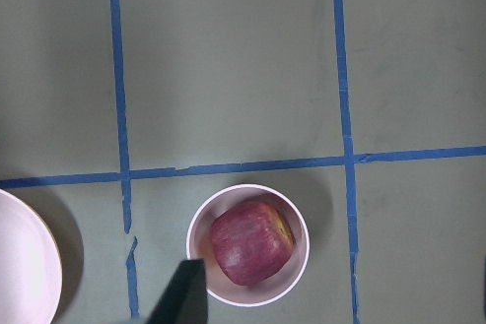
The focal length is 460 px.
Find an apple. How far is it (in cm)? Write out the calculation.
Location: (250, 236)
Endpoints: (217, 260), (286, 222)
Size in pixels = sqrt((286 - 217)^2 + (260 - 222)^2) = 79 px
Real size: about 7.7 cm
Depth = focal length * real size / size in pixels = 460 * 7.7 / 79 = 44.8 cm
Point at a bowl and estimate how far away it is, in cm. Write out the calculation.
Location: (277, 286)
Endpoints: (218, 192), (280, 296)
Size in pixels = sqrt((280 - 218)^2 + (296 - 192)^2) = 121 px
Real size: about 12.1 cm
Depth = focal length * real size / size in pixels = 460 * 12.1 / 121 = 46.0 cm
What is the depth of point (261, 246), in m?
0.454
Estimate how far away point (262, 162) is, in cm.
50.2
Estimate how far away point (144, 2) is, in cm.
49.5
